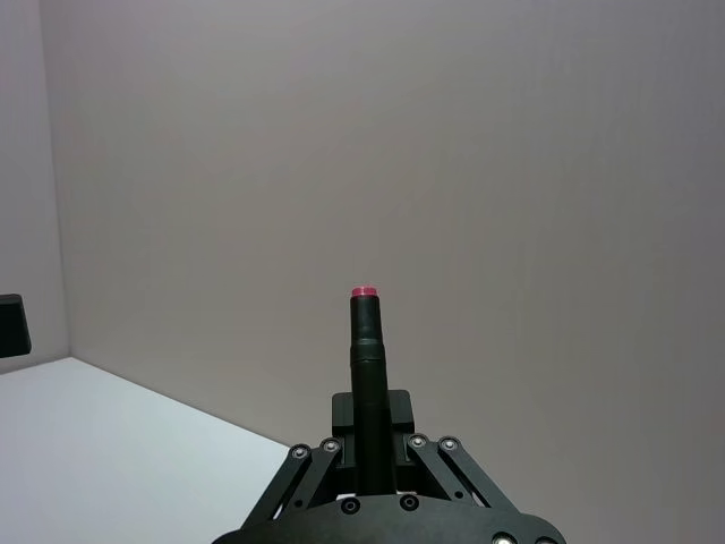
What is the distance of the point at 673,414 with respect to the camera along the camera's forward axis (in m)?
0.317

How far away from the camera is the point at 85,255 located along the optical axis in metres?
0.745

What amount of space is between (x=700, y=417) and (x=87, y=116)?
0.830 meters

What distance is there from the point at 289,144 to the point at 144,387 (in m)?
0.466

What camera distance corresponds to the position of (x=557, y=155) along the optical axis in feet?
1.112

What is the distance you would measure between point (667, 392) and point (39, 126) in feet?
2.729

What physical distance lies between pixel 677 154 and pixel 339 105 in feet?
0.942

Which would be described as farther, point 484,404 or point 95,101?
point 95,101

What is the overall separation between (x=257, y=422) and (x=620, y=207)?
1.514 ft

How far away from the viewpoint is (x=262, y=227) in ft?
1.690

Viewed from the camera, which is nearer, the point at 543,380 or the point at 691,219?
the point at 691,219

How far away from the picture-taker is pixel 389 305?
0.440 meters

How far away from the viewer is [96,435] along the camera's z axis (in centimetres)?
52.5

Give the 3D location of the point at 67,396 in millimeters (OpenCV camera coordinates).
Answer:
(-405, 171, 611)

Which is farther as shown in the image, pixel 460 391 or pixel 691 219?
pixel 460 391

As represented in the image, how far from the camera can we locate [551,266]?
35.2 centimetres

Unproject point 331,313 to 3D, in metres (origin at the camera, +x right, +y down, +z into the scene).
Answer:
(-0.031, 0.044, 0.480)

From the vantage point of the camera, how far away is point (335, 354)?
0.483m

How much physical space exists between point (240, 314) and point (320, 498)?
0.450 m

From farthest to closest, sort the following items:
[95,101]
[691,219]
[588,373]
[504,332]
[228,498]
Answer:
1. [95,101]
2. [228,498]
3. [504,332]
4. [588,373]
5. [691,219]

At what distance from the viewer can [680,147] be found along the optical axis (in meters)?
0.297

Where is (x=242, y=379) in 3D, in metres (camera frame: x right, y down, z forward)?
(-0.149, 0.136, 0.567)

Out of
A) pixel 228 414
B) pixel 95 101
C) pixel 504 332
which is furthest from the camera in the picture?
pixel 95 101
